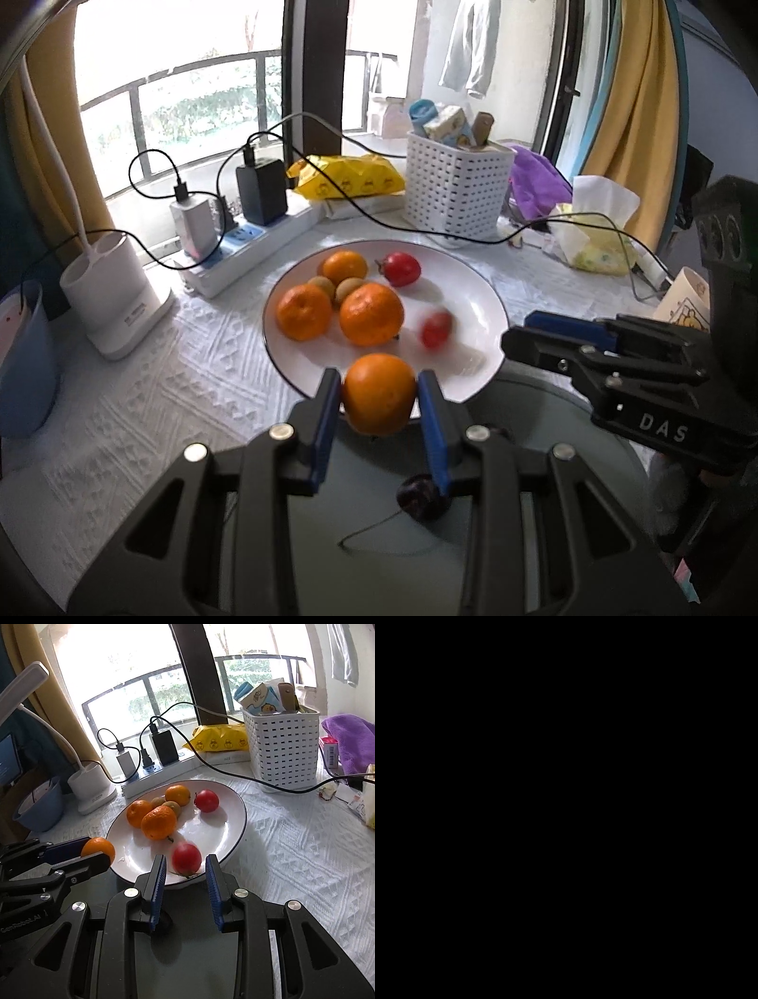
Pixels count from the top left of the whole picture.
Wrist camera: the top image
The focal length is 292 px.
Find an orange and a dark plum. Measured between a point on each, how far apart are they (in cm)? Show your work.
Orange: pixel (379, 392), depth ≈ 11.0 cm
Dark plum: pixel (421, 497), depth ≈ 11.9 cm
Gap in the image plane ≈ 6.4 cm
Depth gap = 11.9 − 11.0 = 0.9 cm
Distance = √(gap in the image plane² + depth gap²) = √(6.4² + 0.9²) = 6.5 cm
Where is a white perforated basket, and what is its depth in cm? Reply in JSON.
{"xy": [454, 189], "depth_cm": 26.7}
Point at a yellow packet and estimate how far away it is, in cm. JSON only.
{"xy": [350, 177], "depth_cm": 32.4}
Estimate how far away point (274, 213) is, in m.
0.29
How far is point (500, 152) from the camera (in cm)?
25.6
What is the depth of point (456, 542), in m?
0.12
